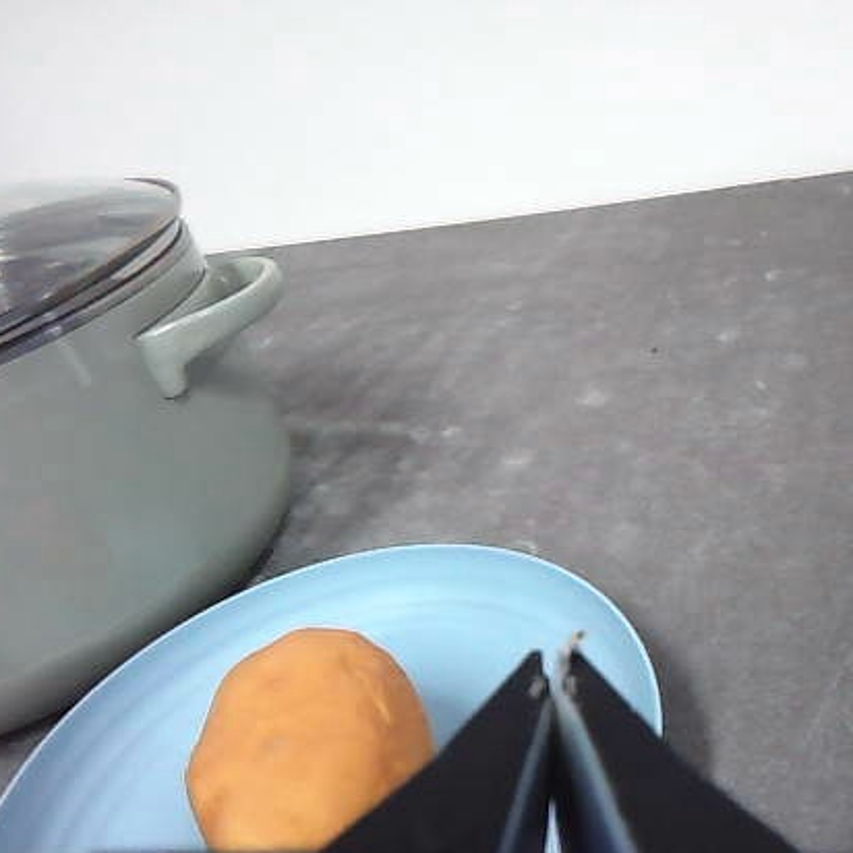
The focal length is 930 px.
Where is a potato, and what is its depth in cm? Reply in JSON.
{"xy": [309, 740], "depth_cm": 22.9}
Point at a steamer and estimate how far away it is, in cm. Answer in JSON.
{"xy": [40, 458], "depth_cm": 30.0}
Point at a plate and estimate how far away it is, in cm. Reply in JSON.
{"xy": [456, 601], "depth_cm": 34.4}
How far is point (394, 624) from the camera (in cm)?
34.4
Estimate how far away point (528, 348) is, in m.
0.550
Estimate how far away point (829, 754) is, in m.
0.265
